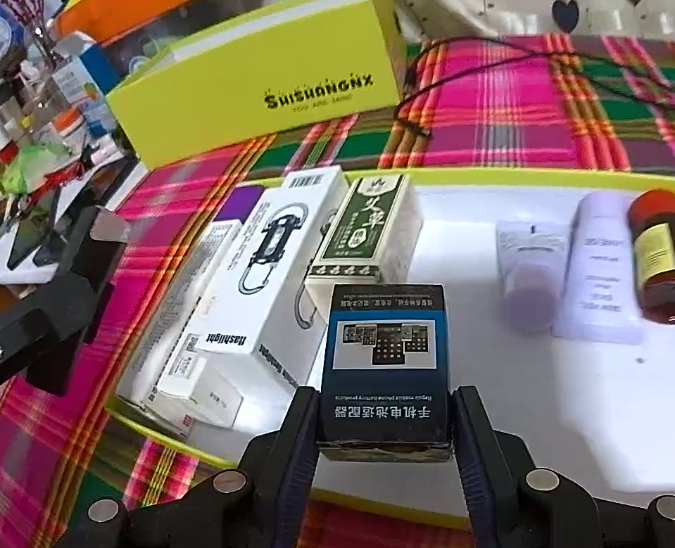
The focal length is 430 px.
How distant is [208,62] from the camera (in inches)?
12.83

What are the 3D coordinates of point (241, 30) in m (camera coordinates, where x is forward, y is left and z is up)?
(0.431, 0.116, 0.275)

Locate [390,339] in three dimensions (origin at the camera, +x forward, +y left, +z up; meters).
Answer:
(0.125, -0.015, -0.019)

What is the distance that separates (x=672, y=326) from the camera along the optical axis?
0.139 meters

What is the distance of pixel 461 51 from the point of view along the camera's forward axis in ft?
1.280

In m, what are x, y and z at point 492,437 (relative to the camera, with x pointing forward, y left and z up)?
(0.089, -0.035, -0.037)

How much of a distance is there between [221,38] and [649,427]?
52.4 centimetres

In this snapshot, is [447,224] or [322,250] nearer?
[322,250]

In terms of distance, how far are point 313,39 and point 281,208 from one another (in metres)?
0.183

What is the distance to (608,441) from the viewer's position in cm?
12.3

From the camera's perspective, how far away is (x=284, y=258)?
0.571 feet

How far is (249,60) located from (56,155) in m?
0.456

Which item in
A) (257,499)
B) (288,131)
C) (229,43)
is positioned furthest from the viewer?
(288,131)

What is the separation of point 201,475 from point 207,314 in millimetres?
72

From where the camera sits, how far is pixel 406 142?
0.963 ft

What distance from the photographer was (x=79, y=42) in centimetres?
47.8

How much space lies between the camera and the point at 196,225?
0.309 meters

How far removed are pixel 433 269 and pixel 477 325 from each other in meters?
0.039

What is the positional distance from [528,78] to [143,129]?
0.360 metres

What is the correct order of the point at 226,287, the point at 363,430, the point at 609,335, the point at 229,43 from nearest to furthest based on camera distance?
the point at 363,430
the point at 609,335
the point at 226,287
the point at 229,43

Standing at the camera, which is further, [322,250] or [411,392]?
[322,250]

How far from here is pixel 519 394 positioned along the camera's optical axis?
14.8 cm
